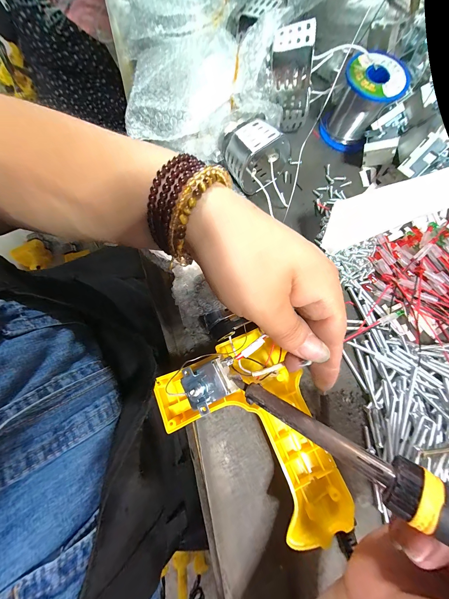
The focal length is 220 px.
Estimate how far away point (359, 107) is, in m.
0.232
